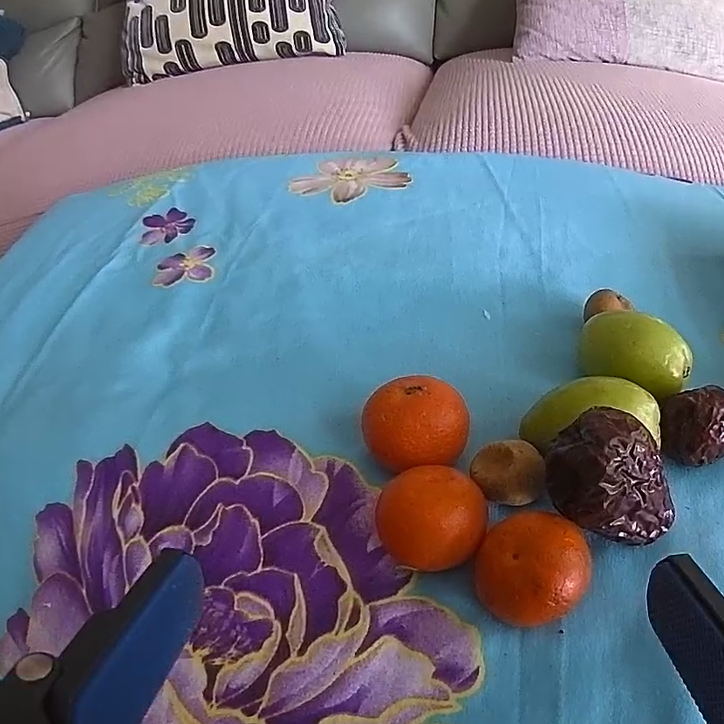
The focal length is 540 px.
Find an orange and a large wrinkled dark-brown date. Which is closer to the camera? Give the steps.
Orange: pixel (433, 512), depth ≈ 15.7 cm
Large wrinkled dark-brown date: pixel (705, 426), depth ≈ 18.0 cm
Compare the depths: 15.7 < 18.0
Answer: orange
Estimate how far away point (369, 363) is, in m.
0.238
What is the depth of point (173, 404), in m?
0.221
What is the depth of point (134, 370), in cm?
23.6
